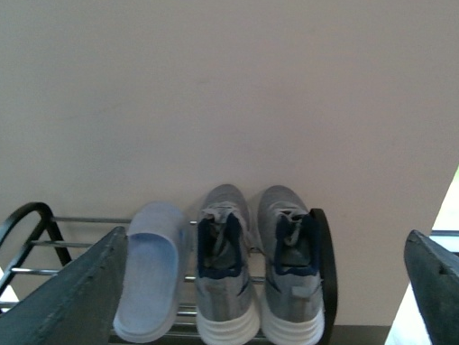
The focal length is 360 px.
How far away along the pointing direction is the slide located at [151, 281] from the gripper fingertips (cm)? 27 centimetres
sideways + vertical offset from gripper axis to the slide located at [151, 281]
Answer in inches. 5 inches to the left, then 13 inches down
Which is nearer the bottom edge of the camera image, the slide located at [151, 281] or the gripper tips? The slide located at [151, 281]
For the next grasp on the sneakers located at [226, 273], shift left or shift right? Left
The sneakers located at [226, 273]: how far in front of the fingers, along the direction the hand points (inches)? 9 inches
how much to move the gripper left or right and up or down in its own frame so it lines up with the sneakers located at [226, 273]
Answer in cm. 2 centimetres to the left, then 27 centimetres down
